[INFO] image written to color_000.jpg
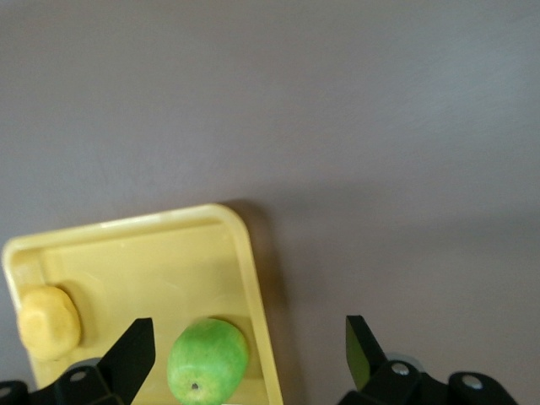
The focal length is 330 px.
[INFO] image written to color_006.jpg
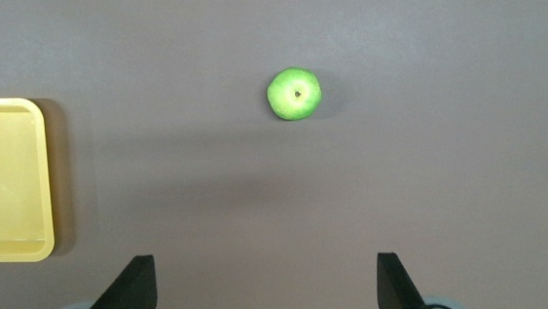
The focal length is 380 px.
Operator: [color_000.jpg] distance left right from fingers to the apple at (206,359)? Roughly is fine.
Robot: Close to 50 millimeters to the left.
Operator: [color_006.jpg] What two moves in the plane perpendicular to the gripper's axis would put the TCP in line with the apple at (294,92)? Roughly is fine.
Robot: I'd say 18 millimeters to the right and 59 millimeters up.
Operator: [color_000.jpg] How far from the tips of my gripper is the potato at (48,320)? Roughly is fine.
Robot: Around 327 millimeters, I'd say.
